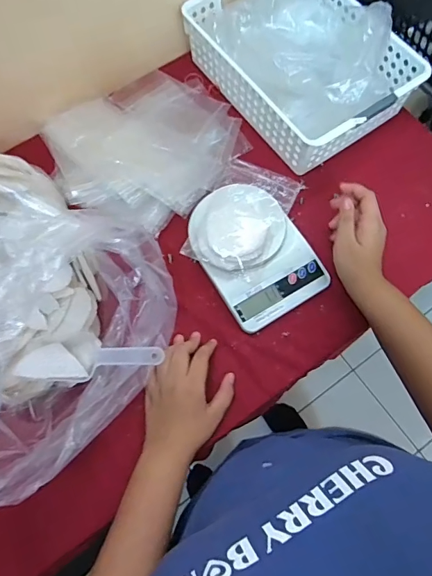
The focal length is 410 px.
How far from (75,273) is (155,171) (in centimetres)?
16.9

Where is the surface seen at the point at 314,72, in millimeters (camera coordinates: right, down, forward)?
(124, -270, 516)

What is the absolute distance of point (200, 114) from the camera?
0.61 metres

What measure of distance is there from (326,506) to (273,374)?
0.24m

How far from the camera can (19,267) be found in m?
0.35

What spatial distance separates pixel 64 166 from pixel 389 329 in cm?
45.9

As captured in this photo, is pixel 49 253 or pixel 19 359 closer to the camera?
pixel 49 253

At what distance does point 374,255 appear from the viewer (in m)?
0.47

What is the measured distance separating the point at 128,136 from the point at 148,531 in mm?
472

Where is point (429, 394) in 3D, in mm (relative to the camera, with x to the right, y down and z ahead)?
(228, 114, 440)

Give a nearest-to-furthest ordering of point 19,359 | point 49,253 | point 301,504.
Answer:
point 301,504, point 49,253, point 19,359

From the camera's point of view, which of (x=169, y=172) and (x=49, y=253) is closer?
(x=49, y=253)

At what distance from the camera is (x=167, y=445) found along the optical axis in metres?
0.43

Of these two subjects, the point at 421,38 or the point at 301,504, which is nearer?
the point at 301,504

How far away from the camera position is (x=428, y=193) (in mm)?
564

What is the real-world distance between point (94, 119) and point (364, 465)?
1.777 feet

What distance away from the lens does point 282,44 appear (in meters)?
0.54

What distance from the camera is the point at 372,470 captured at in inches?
10.25

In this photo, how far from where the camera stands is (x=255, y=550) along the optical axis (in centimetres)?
24.0

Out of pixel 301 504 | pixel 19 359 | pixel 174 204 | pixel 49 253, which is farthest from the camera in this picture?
pixel 174 204

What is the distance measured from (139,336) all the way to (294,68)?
0.38 m

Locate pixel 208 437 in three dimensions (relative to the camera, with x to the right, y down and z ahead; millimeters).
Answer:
(-8, 161, 445)

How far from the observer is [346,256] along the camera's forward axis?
472 millimetres
